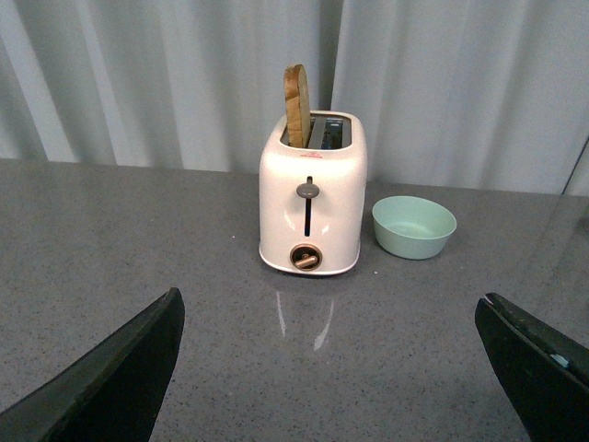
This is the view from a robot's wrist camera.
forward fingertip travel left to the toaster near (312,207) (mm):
285
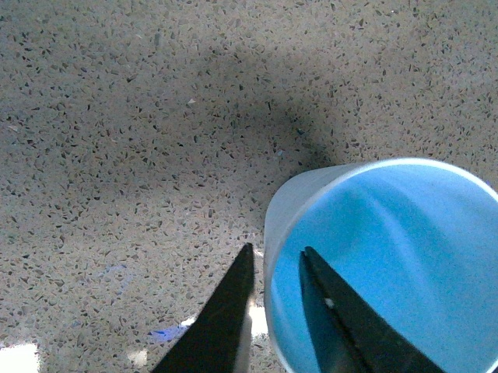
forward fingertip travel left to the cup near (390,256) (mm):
30
